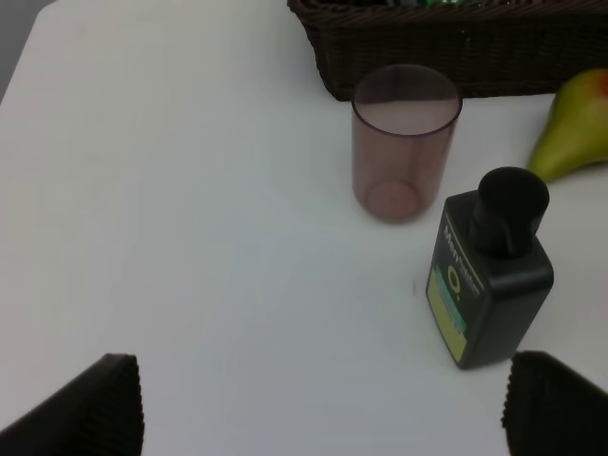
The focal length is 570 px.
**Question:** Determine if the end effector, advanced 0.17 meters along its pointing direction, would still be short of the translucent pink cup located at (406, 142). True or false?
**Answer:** True.

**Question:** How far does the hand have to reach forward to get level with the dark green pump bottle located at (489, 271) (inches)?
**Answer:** 5.4 inches from the fingertips.

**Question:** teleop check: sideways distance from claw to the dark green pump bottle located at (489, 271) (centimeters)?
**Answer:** Roughly 8.1 centimeters to the right for the dark green pump bottle located at (489, 271).

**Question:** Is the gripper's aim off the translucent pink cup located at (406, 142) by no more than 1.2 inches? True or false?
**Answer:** False.

